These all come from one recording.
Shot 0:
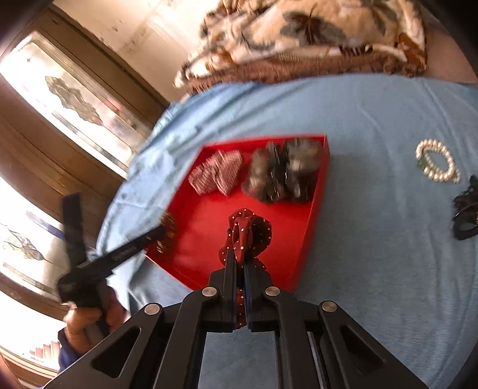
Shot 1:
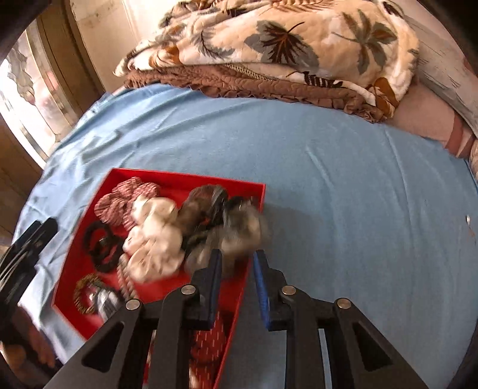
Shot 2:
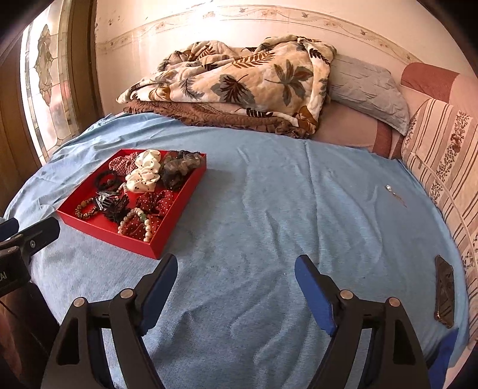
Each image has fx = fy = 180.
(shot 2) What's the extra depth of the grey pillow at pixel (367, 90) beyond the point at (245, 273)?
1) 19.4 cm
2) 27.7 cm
1
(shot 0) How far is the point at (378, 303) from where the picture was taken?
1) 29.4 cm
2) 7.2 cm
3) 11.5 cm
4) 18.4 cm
3
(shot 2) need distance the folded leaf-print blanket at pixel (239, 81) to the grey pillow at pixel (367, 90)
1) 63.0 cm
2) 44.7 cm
2
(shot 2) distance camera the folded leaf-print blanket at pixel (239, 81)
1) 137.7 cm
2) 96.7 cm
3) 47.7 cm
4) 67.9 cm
3
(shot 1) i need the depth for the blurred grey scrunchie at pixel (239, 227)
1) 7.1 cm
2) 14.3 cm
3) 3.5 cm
2
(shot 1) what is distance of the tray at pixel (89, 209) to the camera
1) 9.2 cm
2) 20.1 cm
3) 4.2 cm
2
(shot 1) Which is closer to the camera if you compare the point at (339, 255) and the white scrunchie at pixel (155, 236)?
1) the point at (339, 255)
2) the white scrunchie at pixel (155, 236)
2
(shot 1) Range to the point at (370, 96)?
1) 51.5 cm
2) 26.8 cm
2
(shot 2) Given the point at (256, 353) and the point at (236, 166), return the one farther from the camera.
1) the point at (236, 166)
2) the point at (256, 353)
1
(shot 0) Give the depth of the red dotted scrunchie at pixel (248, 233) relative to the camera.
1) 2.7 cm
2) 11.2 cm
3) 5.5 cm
2
